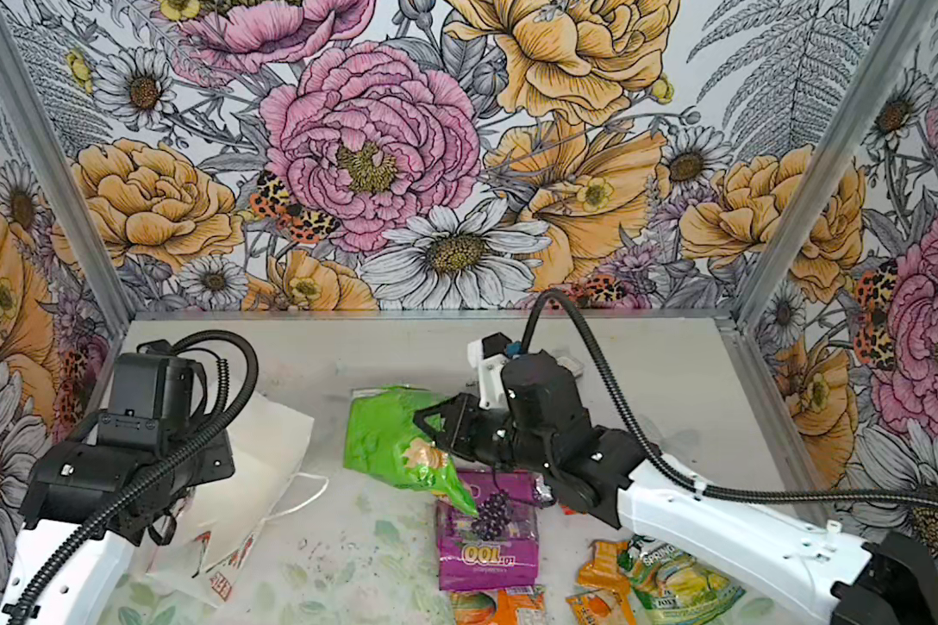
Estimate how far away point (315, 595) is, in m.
0.895
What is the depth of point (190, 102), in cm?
94.7
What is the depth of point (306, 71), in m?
0.917
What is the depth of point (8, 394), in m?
0.915
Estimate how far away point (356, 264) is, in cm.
118.4
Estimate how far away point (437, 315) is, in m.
1.272
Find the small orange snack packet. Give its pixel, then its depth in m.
(605, 616), 0.863 m
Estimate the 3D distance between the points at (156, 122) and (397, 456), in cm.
61.8
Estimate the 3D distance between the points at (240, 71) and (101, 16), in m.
0.183
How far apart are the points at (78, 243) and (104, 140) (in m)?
0.188
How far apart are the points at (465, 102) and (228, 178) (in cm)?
38.5
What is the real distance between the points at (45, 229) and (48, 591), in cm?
76.8
